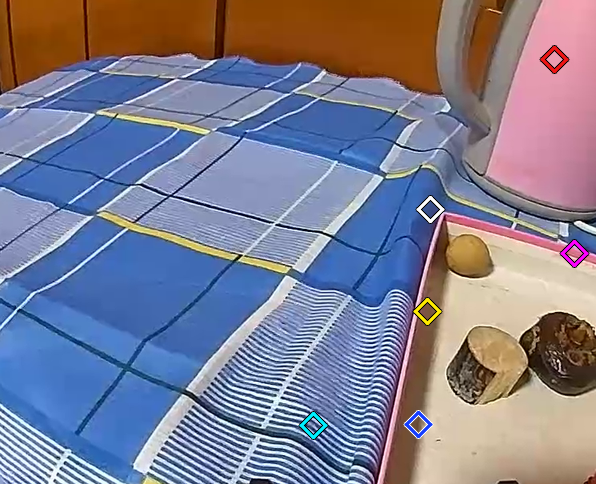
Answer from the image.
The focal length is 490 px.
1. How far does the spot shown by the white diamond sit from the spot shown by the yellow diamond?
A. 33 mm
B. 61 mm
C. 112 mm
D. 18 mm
C
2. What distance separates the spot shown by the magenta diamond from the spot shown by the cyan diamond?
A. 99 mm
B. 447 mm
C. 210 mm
C
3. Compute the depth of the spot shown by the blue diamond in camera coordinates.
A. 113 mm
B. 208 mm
B
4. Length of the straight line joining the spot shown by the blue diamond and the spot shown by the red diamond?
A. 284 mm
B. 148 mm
A
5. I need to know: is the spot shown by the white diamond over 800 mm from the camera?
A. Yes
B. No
B
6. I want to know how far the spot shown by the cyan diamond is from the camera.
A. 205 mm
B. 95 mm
A
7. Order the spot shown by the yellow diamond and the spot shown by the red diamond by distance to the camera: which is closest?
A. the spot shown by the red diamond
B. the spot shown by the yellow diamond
B
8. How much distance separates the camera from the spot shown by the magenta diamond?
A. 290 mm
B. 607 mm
A
